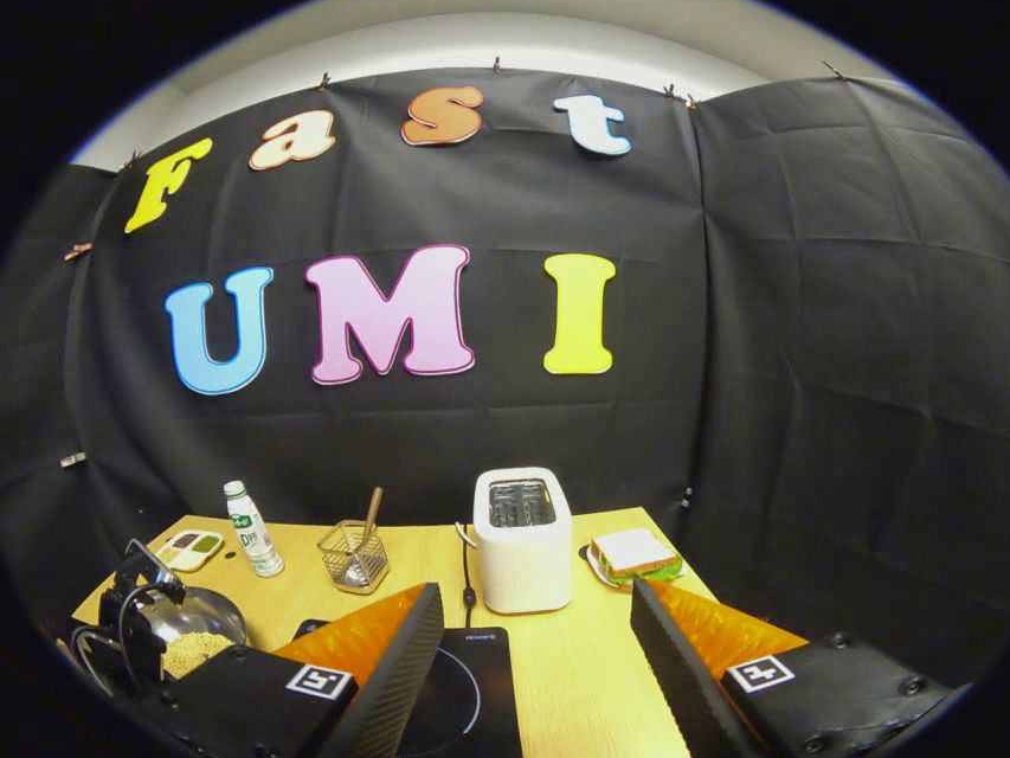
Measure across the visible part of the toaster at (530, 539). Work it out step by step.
Physical size: about 11.6 cm
Endpoints: (478, 543), (572, 536)
Apparent size = sqrt((572 - 478)^2 + (543 - 536)^2) = 94 px
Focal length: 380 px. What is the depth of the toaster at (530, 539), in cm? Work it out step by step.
Distance from the camera = focal length * physical size / apparent size = 380 * 11.6 / 94 = 46.9 cm
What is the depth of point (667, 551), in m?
0.512
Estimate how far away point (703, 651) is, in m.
0.078
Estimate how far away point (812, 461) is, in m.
0.669
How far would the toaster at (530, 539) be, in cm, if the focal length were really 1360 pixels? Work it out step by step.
Distance from the camera = focal length * physical size / apparent size = 1360 * 11.6 / 94 = 167.8 cm
